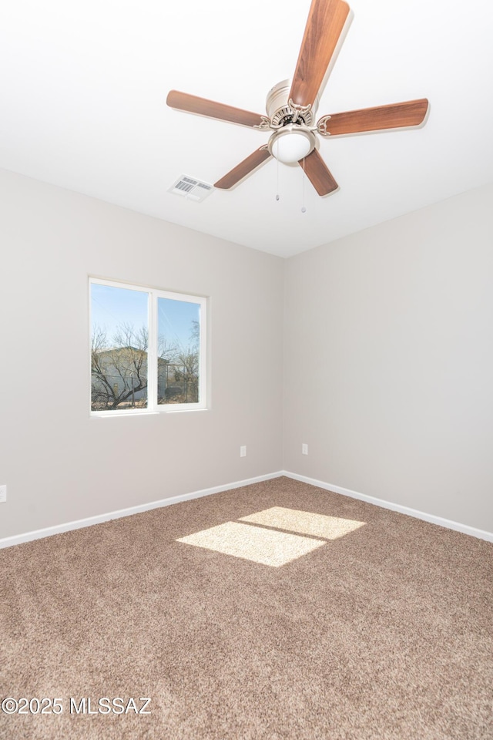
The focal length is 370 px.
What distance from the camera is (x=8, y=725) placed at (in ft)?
4.00

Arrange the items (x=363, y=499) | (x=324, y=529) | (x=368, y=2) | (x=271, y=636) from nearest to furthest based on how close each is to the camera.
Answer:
(x=368, y=2) → (x=271, y=636) → (x=324, y=529) → (x=363, y=499)

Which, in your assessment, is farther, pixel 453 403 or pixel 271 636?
pixel 453 403

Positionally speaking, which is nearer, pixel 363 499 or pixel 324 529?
pixel 324 529

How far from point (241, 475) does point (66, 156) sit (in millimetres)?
3054

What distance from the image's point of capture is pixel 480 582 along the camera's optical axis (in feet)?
6.79

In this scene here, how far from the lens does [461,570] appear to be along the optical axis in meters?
2.20

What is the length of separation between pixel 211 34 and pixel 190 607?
2.58 m

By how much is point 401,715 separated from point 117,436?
240cm

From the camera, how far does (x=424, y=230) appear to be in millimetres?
2961

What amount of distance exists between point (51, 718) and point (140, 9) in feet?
8.48

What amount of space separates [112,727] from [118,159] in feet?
9.16

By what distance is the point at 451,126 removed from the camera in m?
2.01

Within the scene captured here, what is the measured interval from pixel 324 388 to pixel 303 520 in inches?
53.4

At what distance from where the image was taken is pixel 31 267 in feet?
8.38

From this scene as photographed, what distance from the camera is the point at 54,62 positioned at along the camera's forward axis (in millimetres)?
1637

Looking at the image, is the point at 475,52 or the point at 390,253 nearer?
the point at 475,52

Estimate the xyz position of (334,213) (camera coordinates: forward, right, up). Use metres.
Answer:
(3.05, 0.74, 1.31)

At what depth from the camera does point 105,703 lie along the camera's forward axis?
131cm

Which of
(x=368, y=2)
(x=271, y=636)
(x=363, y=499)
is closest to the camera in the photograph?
(x=368, y=2)

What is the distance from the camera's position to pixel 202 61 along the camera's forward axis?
1.61m

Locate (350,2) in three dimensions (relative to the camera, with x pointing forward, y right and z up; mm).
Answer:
(1374, 389, 1380)

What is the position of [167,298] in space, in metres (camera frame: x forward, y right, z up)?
(3.36, -0.73, 0.65)
